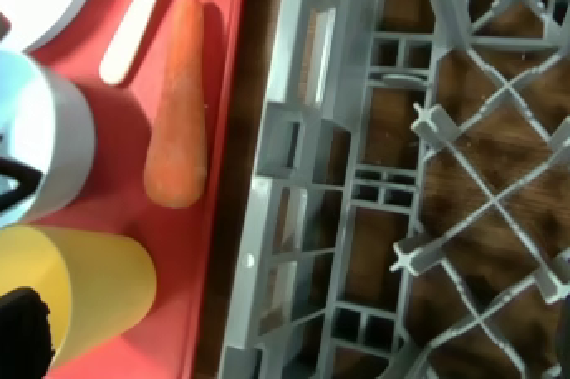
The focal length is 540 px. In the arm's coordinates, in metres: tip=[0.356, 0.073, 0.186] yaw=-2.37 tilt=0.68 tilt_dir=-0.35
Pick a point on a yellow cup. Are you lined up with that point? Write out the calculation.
Yellow cup: at (86, 268)
Spot straight below the gripper: (397, 266)
Gap right in the image ~ -0.160 m
Gap up in the image ~ -0.010 m
Image right, in the arm's axes = (cos(yaw), sin(yaw)) = (cos(-2.37), sin(-2.37)) = (-0.717, -0.697)
Image up, in the arm's axes = (-sin(yaw), cos(yaw)) = (0.697, -0.717)
Move = gap right * image right + gap up * image up = -0.160 * (-0.717, -0.697) + (-0.010) * (0.697, -0.717) = (0.108, 0.119) m
Goal = tip + move = (0.356, 0.073) + (0.108, 0.119) = (0.464, 0.192) m
Distance to move = sqrt(0.108**2 + 0.119**2) = 0.161 m
Lined up (within 0.02 m)? 0.161 >= 0.02, so no
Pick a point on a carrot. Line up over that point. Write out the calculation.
Carrot: at (176, 164)
Spot straight below the gripper: (397, 266)
Gap right in the image ~ -0.132 m
Gap up in the image ~ 0.045 m
Image right, in the arm's axes = (cos(yaw), sin(yaw)) = (cos(-2.37), sin(-2.37)) = (-0.717, -0.697)
Image up, in the arm's axes = (-sin(yaw), cos(yaw)) = (0.697, -0.717)
Move = gap right * image right + gap up * image up = -0.132 * (-0.717, -0.697) + 0.045 * (0.697, -0.717) = (0.126, 0.060) m
Goal = tip + move = (0.356, 0.073) + (0.126, 0.060) = (0.482, 0.133) m
Distance to move = sqrt(0.126**2 + 0.060**2) = 0.140 m
Lined up before moving (within 0.02 m)? 0.140 >= 0.02, so no
